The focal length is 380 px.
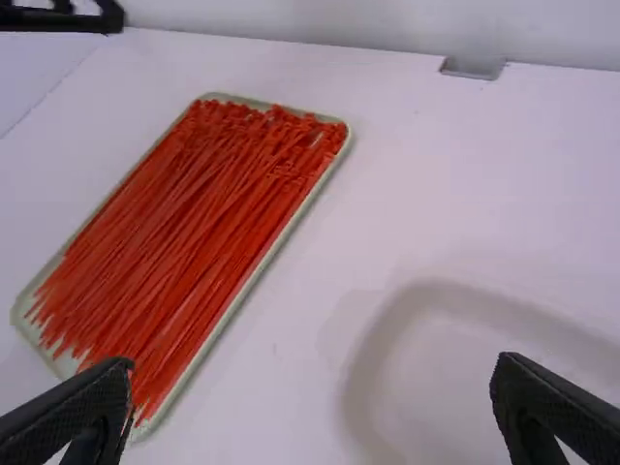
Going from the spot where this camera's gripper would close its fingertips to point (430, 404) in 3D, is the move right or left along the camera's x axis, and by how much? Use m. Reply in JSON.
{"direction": "right", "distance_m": 0.081}

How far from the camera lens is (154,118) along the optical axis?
56.2cm

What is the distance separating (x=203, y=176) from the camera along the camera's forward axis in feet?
1.41

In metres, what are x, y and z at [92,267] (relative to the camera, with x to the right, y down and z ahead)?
(-0.248, 0.035, 0.427)

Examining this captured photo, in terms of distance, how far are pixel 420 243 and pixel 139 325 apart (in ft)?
0.90

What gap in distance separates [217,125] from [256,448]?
36.5cm

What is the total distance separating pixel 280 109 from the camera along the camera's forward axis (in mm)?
456

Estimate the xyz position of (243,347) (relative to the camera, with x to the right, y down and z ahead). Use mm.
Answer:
(-58, 95, 328)

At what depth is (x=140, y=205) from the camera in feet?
1.48

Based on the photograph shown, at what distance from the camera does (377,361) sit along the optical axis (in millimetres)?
285

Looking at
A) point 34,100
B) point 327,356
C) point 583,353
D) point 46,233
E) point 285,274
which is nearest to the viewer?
point 583,353

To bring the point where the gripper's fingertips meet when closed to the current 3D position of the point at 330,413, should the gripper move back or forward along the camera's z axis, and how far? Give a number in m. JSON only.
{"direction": "forward", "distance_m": 0.183}

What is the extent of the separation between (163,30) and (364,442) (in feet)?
2.53

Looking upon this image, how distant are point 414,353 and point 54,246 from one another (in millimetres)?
454

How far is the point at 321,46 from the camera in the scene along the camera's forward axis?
0.53 meters

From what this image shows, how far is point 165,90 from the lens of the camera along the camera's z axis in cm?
59.6

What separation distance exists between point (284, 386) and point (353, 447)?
0.07 m

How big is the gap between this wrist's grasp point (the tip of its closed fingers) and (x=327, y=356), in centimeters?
21.5

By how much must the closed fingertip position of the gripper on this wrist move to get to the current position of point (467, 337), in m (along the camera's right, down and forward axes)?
(0.112, 0.038, 0.178)

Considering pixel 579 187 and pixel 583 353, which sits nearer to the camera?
pixel 583 353

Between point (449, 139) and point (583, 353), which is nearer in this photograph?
point (583, 353)

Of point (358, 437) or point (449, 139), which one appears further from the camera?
point (449, 139)

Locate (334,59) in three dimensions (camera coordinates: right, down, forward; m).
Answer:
(0.031, -0.236, 0.503)

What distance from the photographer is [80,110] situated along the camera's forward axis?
65.0 cm

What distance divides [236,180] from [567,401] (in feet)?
1.24

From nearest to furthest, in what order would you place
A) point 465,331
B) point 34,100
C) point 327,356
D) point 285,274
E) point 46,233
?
1. point 465,331
2. point 327,356
3. point 285,274
4. point 46,233
5. point 34,100

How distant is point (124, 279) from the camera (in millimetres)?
399
